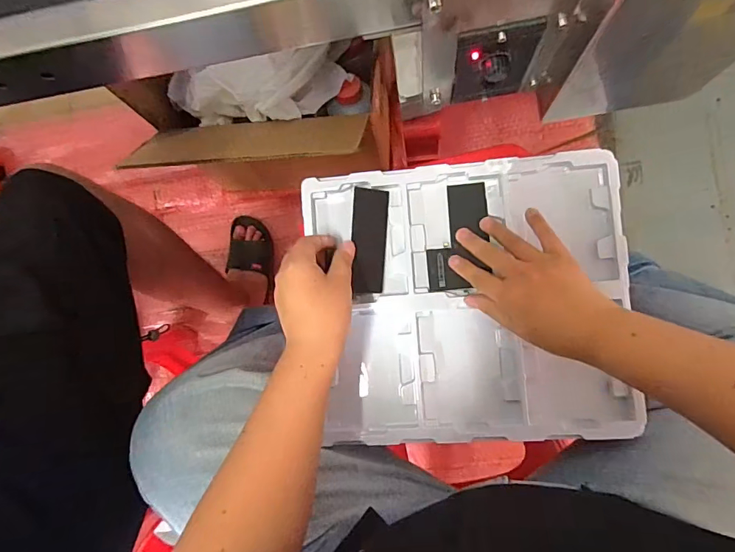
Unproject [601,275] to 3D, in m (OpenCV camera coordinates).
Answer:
(0.232, 0.000, 0.437)

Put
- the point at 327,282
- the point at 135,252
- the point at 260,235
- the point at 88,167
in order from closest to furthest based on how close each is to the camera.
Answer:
the point at 327,282, the point at 135,252, the point at 260,235, the point at 88,167

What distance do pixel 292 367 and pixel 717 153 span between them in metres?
1.034

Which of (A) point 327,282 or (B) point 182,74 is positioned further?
(B) point 182,74

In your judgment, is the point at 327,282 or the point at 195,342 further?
the point at 195,342

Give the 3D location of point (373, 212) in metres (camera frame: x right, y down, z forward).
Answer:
(0.006, -0.066, 0.462)

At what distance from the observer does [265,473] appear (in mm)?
312

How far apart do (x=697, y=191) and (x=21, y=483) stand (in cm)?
123.0

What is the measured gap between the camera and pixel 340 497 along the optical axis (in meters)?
0.417

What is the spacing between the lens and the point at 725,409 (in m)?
0.286

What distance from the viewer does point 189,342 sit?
3.276 ft

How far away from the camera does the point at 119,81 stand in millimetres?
667

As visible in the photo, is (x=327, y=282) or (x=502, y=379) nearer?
(x=327, y=282)

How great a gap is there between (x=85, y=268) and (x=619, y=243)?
60.0 centimetres

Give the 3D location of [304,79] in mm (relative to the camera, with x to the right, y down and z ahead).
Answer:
(-101, -314, 704)

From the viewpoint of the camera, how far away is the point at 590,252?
0.440 m

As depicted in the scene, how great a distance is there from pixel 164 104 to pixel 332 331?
0.583 meters

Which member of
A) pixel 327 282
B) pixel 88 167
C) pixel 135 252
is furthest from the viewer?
pixel 88 167

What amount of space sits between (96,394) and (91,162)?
885mm

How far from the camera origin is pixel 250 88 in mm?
690

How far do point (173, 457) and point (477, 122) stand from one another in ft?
2.750

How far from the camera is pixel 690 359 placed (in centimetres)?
30.4

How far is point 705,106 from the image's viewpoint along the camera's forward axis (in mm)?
942
